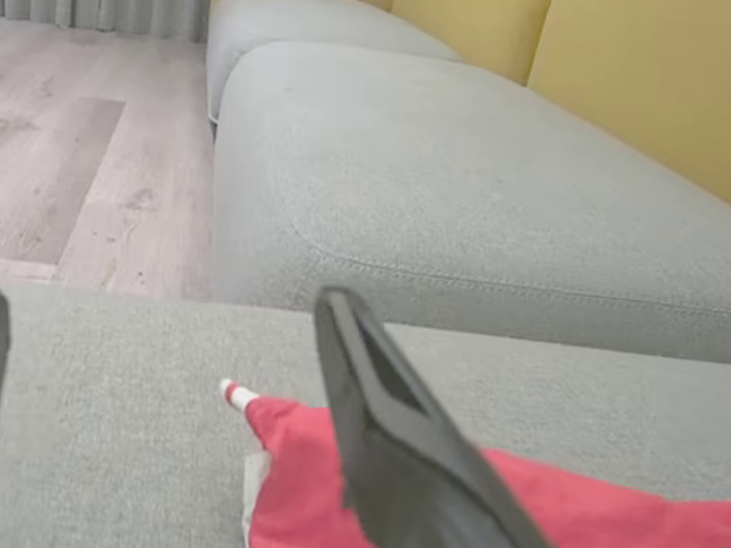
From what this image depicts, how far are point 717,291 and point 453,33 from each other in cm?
149.9

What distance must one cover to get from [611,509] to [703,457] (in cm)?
12.3

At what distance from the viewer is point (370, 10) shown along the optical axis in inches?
93.36

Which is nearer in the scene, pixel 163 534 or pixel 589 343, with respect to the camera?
pixel 163 534

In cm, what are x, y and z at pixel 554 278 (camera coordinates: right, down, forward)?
(14.6, 0.3, 68.3)

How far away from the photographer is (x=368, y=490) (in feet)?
0.288

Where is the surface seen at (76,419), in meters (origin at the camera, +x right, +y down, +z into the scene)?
(-0.116, 0.060, 0.300)

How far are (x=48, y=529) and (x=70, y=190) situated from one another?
4.547ft

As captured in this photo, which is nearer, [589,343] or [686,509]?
[686,509]

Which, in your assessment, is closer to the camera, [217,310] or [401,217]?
[217,310]

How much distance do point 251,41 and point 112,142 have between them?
438 millimetres

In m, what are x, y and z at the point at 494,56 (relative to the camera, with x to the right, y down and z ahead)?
(0.271, -0.480, 1.804)

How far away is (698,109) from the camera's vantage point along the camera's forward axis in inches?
46.03

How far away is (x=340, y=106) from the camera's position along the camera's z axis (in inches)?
39.74

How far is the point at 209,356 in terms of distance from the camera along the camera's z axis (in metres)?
0.375

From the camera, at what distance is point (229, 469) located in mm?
295

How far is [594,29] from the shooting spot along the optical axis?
1.467 meters

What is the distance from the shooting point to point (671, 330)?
697 millimetres

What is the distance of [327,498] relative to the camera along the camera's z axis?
0.248m

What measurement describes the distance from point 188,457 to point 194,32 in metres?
3.445

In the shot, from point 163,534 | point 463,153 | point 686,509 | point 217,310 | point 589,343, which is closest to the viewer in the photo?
point 163,534

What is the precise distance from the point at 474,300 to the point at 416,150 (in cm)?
26.1

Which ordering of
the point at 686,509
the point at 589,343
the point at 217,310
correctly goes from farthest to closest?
the point at 589,343
the point at 217,310
the point at 686,509
